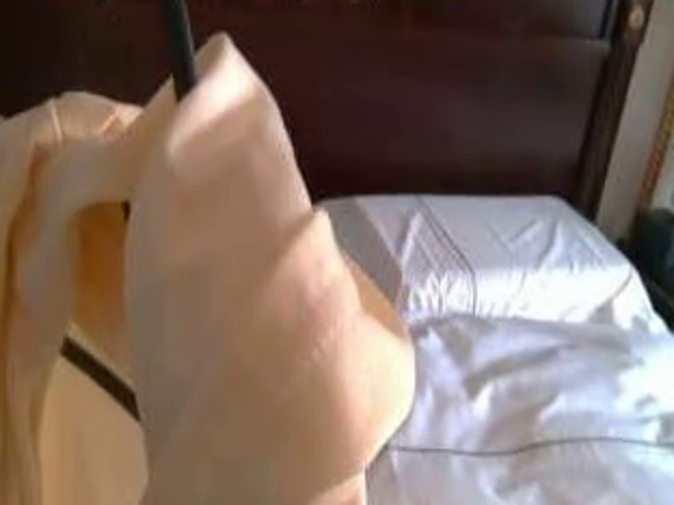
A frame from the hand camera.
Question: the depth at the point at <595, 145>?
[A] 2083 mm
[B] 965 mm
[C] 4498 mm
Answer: A

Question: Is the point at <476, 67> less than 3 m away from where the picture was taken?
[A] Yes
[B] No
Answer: A

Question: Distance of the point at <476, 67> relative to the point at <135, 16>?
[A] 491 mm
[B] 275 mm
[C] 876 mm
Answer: C

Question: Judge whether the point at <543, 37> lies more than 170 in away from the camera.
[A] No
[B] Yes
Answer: A

